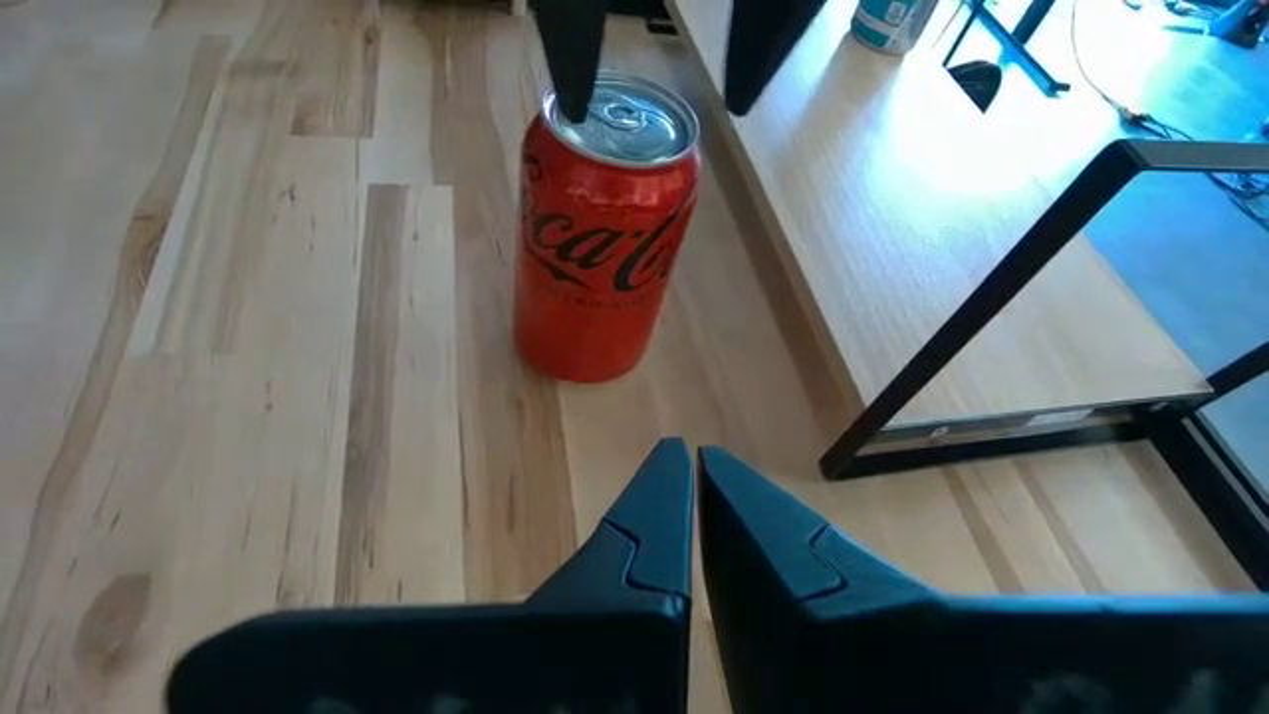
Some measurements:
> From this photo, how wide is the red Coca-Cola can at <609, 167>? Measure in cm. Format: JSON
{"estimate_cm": 6.1}
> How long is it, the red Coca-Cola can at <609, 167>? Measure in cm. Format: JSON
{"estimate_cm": 12.8}
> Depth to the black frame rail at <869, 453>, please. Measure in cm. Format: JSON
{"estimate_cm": 28.6}
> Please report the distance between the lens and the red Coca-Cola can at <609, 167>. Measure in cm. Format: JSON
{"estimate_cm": 21.0}
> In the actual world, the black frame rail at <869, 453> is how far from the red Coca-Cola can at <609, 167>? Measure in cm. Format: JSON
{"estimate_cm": 17.0}
